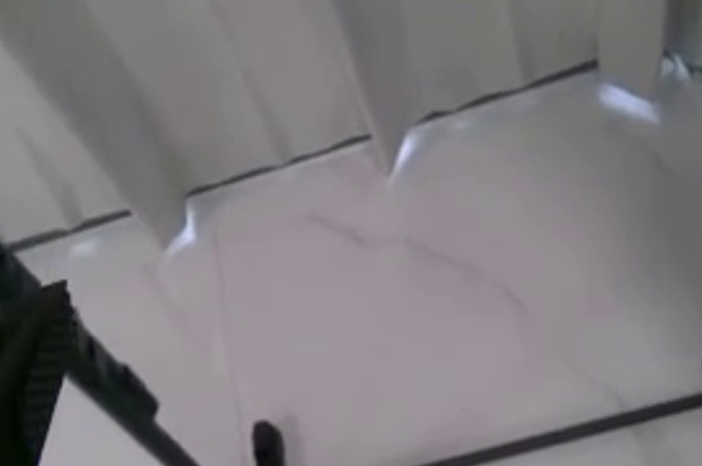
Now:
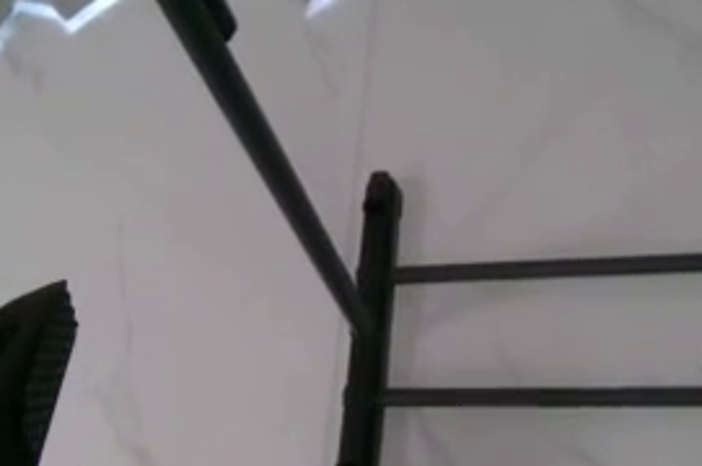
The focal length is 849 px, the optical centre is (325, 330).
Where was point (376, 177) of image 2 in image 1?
[258, 427]
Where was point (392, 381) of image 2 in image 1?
out of view
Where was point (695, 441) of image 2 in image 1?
out of view
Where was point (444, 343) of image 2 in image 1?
out of view
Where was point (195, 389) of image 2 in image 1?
out of view
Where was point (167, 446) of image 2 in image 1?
out of view
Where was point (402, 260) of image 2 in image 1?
out of view
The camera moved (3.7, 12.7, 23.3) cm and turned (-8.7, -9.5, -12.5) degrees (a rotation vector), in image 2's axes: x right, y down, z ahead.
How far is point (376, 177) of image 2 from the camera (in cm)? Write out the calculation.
Same point in image 1: (258, 427)
Lens distortion: small
Without the rotation = (258, 427) rotated by (8.7, 9.5, 12.5) degrees = (393, 297)
Parallax in y = 297 - 177 = 120 px
Pixels from centre = 297 - 330 = -33 px
Depth = (focal length * move down - pixels from centre * move ahead) / parallax = (849 * 12.7 - (-33) * 23.3) / 120 = (10782.3 - (-768.9)) / 120 = 11551.2 / 120 = 96.3 cm
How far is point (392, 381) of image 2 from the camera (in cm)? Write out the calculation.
Same point in image 1: out of view, so can't triangulate
Estimated depth ~ 88.9 cm
